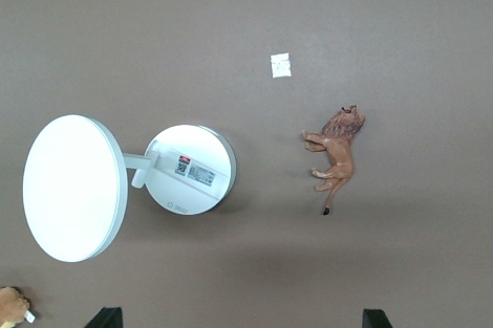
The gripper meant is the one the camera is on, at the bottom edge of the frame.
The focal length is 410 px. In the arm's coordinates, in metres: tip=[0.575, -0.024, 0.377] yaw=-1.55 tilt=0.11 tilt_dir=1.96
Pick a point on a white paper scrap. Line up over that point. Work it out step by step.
White paper scrap: pixel (281, 66)
Going straight down, the gripper lands at: (292, 173)
Error right in the picture ≈ -0.012 m
Error up in the picture ≈ 0.141 m
Picture right, in the arm's axes = (cos(yaw), sin(yaw)) = (cos(-1.55), sin(-1.55)) = (0.021, -1.000)
Picture up, in the arm's axes = (-sin(yaw), cos(yaw)) = (1.000, 0.021)
Move = error right · picture right + error up · picture up = -0.012 · (0.021, -1.000) + 0.141 · (1.000, 0.021) = (0.141, 0.015) m
Goal = tip + move = (0.575, -0.024) + (0.141, 0.015) = (0.716, -0.009) m
Distance to move = √(0.141² + 0.015²) = 0.142 m
Lined up to begin with (within 0.02 m)? 0.142 ≥ 0.02, so no
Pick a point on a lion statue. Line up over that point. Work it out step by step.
Lion statue: pixel (338, 158)
Going straight down, the gripper lands at: (292, 173)
Error right in the picture ≈ 0.059 m
Error up in the picture ≈ 0.022 m
Picture right, in the arm's axes = (cos(yaw), sin(yaw)) = (cos(-1.55), sin(-1.55)) = (0.021, -1.000)
Picture up, in the arm's axes = (-sin(yaw), cos(yaw)) = (1.000, 0.021)
Move = error right · picture right + error up · picture up = 0.059 · (0.021, -1.000) + 0.022 · (1.000, 0.021) = (0.023, -0.059) m
Goal = tip + move = (0.575, -0.024) + (0.023, -0.059) = (0.598, -0.083) m
Distance to move = √(0.023² + (-0.059)²) = 0.063 m
Lined up to begin with (within 0.02 m)? 0.063 ≥ 0.02, so no
